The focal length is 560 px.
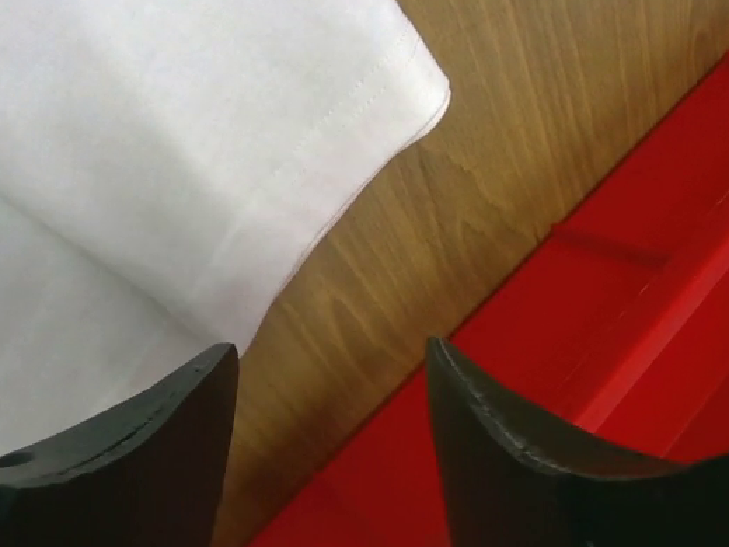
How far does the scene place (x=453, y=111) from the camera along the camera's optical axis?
210mm

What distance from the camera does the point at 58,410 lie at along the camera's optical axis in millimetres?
156

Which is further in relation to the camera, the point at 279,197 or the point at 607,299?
the point at 607,299

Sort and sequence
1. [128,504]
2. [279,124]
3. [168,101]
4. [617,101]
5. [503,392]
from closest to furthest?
[128,504] → [503,392] → [168,101] → [279,124] → [617,101]

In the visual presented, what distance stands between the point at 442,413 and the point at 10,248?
0.378ft

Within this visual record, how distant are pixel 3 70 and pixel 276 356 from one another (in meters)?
0.12

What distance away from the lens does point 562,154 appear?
25.2 centimetres

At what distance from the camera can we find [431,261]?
0.23 metres

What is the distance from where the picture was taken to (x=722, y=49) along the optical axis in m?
0.30

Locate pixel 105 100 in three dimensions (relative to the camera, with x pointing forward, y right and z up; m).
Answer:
(0.141, -0.067, 0.045)

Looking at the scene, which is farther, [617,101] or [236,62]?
[617,101]

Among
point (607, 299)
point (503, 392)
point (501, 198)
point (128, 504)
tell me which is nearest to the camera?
point (128, 504)

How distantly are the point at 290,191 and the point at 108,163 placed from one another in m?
0.06

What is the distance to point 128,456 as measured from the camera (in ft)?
0.25

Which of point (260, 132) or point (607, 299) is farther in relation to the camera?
point (607, 299)

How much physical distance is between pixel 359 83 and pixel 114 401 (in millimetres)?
126

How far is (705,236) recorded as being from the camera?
19.6 centimetres

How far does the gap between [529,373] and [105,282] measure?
145mm

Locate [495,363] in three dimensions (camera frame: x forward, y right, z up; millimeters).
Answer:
(214, 50, -35)

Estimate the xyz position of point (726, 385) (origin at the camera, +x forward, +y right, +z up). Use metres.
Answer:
(0.421, 0.274, -0.084)

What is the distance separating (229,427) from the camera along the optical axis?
14.0 centimetres

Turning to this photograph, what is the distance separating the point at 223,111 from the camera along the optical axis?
16.0 centimetres

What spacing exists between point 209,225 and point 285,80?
4.9 centimetres
